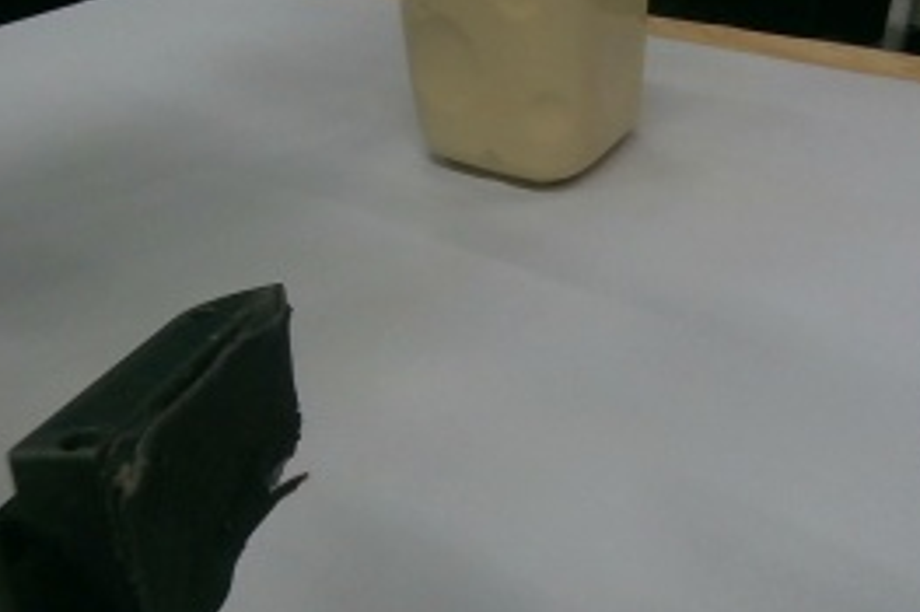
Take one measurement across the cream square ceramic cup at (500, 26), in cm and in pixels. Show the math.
Real size ≈ 9.9 cm
Edge pixels: (404, 26), (645, 26)
Size in the image = 645 − 404 = 241 px
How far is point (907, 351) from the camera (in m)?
0.229
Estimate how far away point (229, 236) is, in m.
0.298
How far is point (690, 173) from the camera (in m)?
0.324
